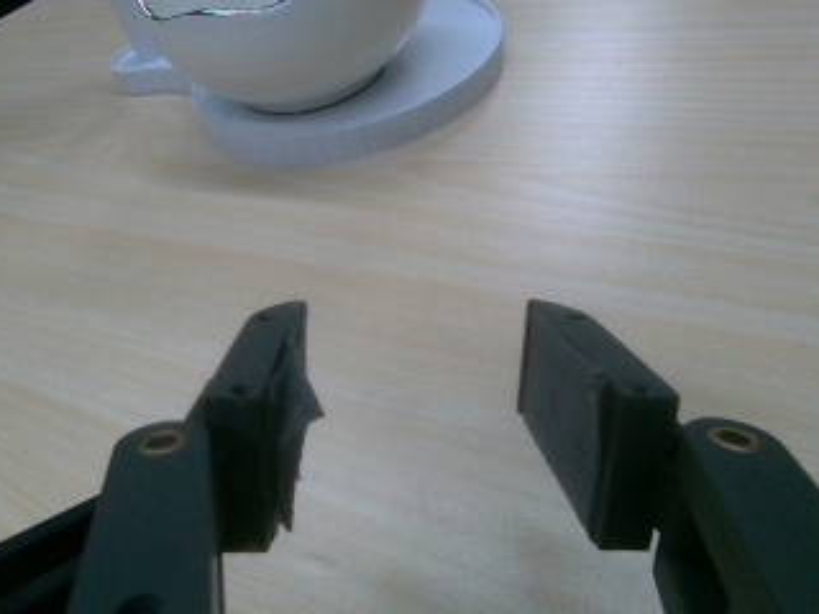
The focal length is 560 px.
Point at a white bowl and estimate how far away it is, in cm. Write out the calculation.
Location: (280, 55)
Opposite edges: (165, 56), (390, 56)
Apparent span = 390 - 165 = 225 px
Real span ≈ 9.4 cm
Distance from the camera = focal length * real span / apparent span = 560 * 9.4 / 225 = 23.4 cm
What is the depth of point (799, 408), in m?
0.137
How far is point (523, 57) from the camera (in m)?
0.278
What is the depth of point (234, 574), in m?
0.141
